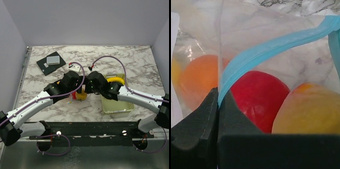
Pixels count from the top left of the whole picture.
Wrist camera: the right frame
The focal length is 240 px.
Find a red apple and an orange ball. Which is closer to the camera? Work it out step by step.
Red apple: pixel (257, 96), depth ≈ 21.4 cm
Orange ball: pixel (200, 75), depth ≈ 27.0 cm
Depths: 21.4 < 27.0
Answer: red apple
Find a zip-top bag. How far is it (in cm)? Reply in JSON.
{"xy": [188, 18], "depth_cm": 34.9}
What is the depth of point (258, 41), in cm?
33.3
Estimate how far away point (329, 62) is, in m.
0.319
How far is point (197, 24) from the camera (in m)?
0.346
